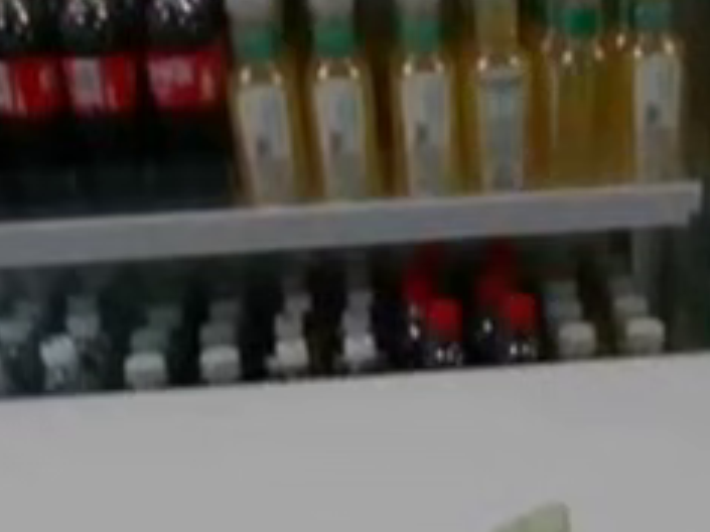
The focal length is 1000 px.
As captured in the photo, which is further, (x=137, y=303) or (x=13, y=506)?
(x=137, y=303)

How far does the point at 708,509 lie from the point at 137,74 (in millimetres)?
726

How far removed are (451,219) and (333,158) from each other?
121 millimetres

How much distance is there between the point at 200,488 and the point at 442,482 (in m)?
0.086

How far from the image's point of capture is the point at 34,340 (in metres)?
1.059

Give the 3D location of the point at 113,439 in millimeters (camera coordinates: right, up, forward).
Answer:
(-93, -68, 395)

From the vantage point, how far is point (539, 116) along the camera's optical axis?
3.080 feet

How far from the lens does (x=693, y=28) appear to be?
0.916m

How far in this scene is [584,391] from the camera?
1.306 ft

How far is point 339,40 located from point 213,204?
0.617ft

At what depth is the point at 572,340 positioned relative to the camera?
985mm

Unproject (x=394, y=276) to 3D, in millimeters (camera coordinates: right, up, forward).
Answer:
(46, -14, 1135)

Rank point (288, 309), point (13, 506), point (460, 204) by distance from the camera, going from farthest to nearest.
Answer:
point (288, 309) > point (460, 204) > point (13, 506)

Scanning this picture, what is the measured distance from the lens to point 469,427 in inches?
14.89

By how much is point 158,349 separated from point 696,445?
763mm

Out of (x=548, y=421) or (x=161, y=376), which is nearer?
(x=548, y=421)

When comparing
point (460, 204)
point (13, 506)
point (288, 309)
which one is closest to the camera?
point (13, 506)

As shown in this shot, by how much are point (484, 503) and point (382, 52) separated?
67.5 centimetres

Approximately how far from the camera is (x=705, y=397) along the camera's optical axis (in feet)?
1.261

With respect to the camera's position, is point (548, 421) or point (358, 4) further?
point (358, 4)

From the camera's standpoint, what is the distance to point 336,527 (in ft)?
1.067

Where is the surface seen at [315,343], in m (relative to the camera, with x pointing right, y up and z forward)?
(-0.039, -0.081, 1.042)

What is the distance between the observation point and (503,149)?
3.063 ft
